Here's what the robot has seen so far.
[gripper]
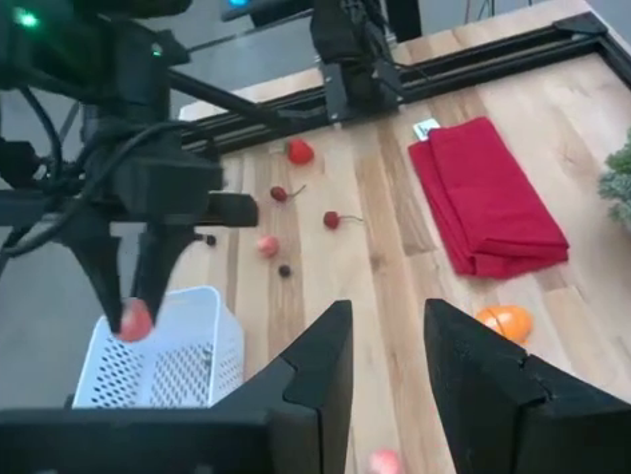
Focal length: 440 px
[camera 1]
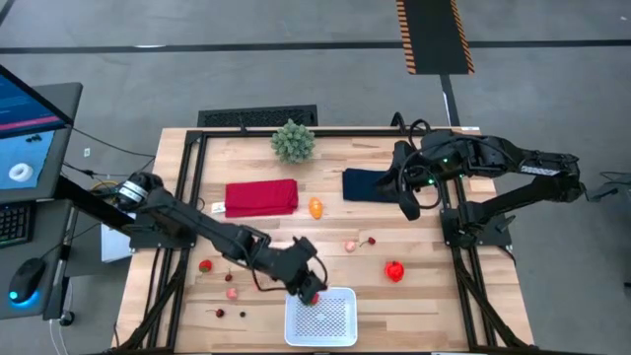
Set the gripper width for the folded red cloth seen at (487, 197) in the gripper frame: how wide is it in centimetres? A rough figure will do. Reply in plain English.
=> Around 13 cm across.
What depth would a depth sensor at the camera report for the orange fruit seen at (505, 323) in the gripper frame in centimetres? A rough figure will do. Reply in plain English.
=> It's roughly 43 cm from the lens.
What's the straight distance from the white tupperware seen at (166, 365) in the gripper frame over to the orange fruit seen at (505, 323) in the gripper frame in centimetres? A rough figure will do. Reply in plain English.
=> Just about 39 cm.
